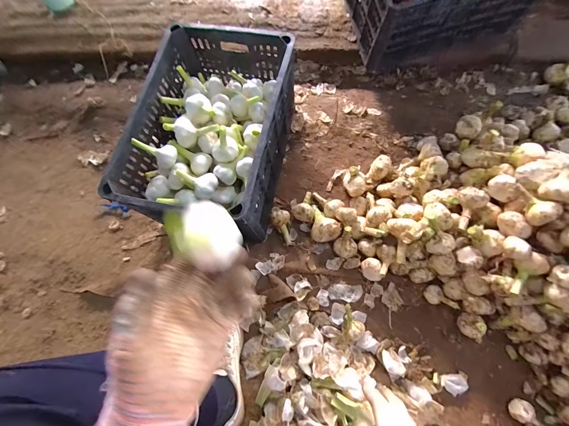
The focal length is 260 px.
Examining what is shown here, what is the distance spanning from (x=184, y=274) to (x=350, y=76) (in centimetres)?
84.2

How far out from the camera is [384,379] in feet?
1.884

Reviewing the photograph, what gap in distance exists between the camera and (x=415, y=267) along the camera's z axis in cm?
58.3

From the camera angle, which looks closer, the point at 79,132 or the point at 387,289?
the point at 387,289

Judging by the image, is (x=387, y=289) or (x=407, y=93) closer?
(x=387, y=289)

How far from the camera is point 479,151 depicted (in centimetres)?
62.2

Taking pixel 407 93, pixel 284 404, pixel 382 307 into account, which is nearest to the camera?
pixel 284 404

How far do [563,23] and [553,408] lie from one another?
3.290 ft

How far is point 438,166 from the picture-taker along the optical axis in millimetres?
641

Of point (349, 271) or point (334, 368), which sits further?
point (349, 271)

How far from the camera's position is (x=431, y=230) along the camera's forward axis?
21.20 inches

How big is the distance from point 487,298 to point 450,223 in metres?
0.198

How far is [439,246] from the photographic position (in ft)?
1.763

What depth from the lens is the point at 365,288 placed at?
622 mm

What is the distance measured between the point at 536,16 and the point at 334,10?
0.587 m

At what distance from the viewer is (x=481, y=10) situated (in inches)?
25.82

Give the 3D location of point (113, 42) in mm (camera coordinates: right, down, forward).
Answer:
(-555, -552, 847)

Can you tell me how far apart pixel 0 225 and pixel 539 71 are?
1.653 metres

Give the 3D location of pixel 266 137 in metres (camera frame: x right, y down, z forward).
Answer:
(-0.036, -0.147, 0.506)

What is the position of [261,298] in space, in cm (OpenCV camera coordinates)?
(-5.2, 19.4, 59.4)

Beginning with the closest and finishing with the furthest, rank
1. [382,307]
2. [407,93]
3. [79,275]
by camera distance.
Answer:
[382,307], [79,275], [407,93]

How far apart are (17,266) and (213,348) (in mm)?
784

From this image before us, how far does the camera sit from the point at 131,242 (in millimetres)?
703
